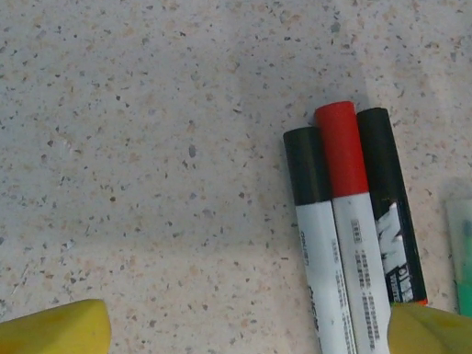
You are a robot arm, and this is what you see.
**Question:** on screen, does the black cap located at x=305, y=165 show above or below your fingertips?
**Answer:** Above

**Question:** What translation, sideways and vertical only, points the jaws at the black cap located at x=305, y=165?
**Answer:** Right by 0.023 m, up by 0.016 m

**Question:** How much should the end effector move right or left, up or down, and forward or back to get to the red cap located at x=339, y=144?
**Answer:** Right by 0.037 m, up by 0.023 m, forward by 0.070 m

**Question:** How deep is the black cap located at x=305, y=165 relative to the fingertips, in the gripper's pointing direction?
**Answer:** Around 0.066 m

